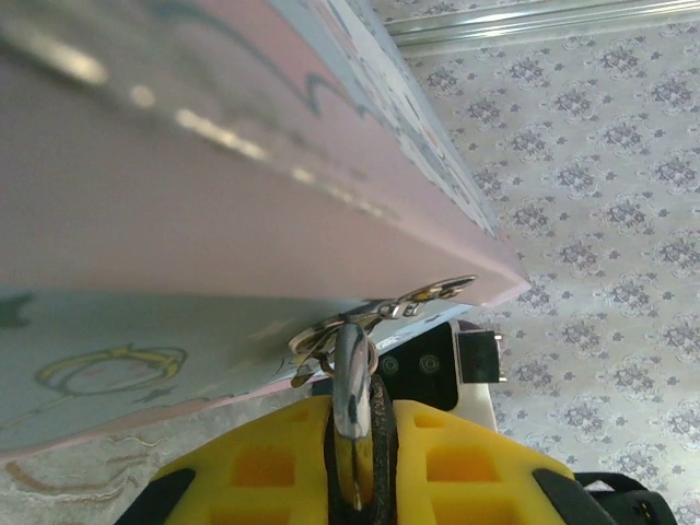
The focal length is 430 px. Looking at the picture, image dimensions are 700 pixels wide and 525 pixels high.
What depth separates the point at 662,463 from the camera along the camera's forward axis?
52.7cm

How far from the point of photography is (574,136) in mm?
615

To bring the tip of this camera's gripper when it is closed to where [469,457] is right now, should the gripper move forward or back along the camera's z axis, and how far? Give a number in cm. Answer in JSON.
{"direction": "back", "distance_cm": 2.3}

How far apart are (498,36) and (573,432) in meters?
0.58

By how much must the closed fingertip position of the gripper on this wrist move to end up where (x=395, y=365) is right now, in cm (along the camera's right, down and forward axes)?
(1.8, 0.9, 8.9)

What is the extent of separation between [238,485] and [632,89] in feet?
2.43

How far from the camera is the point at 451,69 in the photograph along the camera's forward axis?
2.227 ft

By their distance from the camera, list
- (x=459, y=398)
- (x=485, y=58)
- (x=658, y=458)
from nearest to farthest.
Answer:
(x=459, y=398) < (x=658, y=458) < (x=485, y=58)

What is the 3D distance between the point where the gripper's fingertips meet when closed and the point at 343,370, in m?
0.03

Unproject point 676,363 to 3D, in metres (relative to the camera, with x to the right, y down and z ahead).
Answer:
(0.418, 0.128, 0.540)

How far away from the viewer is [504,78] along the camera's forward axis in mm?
654

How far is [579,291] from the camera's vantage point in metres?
0.58

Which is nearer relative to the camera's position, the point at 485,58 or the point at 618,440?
the point at 618,440

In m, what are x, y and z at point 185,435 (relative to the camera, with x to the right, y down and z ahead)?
(-0.082, 0.088, 0.216)

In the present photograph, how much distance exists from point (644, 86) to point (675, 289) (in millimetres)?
287

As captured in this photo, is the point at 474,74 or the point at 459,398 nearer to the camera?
the point at 459,398

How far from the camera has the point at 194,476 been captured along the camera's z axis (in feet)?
0.21

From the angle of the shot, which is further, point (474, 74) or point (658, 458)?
point (474, 74)

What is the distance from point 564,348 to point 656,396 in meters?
0.12

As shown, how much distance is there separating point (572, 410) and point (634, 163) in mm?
349

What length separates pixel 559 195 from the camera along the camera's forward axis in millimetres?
608

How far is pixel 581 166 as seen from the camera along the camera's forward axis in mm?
607

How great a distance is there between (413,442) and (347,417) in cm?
1.6

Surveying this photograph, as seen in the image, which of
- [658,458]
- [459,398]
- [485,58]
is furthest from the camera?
[485,58]

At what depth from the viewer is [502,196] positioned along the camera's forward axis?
62.7cm

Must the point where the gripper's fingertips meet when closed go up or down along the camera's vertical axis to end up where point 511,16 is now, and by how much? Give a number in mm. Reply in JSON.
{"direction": "up", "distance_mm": 391}

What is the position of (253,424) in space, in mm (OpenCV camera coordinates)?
(-17, 30, 79)
